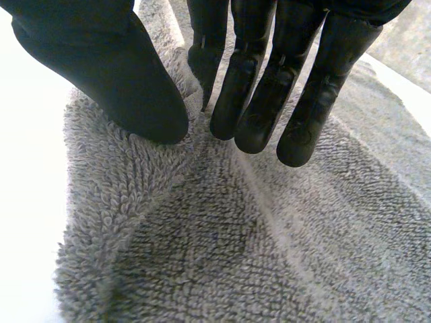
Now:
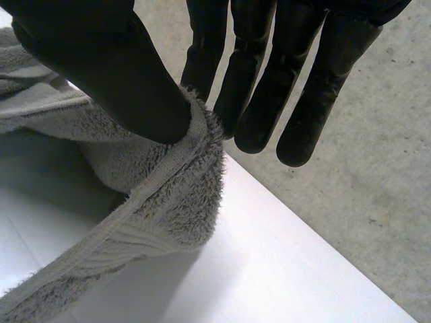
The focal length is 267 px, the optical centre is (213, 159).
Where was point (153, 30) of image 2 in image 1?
out of view
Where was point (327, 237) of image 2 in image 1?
out of view
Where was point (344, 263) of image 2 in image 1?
out of view
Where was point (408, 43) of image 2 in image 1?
out of view
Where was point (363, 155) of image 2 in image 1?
out of view
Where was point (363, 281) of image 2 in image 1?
out of view
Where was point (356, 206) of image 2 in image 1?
out of view
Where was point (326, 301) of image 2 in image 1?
out of view
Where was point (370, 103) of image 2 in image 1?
out of view
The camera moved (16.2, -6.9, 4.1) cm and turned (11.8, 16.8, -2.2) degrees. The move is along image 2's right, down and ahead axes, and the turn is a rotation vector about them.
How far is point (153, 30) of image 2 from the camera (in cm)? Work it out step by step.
In image 1: out of view, so can't triangulate
Depth by eye ~ 81.2 cm
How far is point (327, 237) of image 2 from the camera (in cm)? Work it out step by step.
In image 1: out of view, so can't triangulate
Depth by eye ~ 62.7 cm
